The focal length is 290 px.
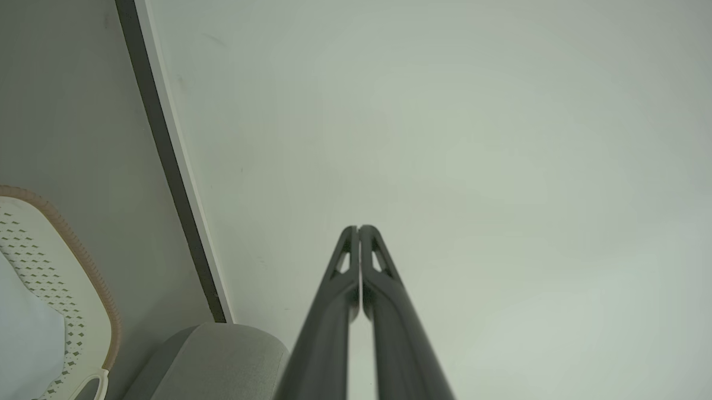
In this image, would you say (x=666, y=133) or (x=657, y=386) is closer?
(x=666, y=133)

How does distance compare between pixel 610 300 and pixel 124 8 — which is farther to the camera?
pixel 610 300

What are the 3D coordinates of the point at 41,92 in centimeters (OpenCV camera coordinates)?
(-49.1, -17.0, 42.4)

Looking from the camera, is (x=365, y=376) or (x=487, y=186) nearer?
(x=487, y=186)

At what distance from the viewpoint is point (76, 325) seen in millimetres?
391

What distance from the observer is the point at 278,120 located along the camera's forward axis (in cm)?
64.7

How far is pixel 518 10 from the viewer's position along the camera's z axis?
538 mm

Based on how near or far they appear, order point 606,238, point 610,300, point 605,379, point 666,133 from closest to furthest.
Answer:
point 666,133 < point 606,238 < point 610,300 < point 605,379

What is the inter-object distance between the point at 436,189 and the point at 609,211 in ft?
1.44

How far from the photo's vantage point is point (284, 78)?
23.92 inches

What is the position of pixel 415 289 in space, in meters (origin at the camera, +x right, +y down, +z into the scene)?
(0.180, 0.271, 0.861)

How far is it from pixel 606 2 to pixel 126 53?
93.9 centimetres

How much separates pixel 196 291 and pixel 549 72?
3.493 feet

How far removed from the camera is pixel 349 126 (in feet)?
2.13

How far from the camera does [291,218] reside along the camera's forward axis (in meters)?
0.77

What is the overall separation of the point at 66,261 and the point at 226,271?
1.760 feet

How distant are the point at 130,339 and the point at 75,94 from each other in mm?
509

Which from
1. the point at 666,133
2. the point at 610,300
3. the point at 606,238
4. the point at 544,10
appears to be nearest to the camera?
the point at 544,10

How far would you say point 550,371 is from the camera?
1020 mm

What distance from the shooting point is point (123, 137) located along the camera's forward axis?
0.59m

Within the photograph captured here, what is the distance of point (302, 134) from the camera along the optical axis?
66.1 centimetres

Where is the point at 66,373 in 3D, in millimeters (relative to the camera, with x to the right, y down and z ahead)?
(-403, 242, 364)

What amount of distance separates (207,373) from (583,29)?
3.318 feet
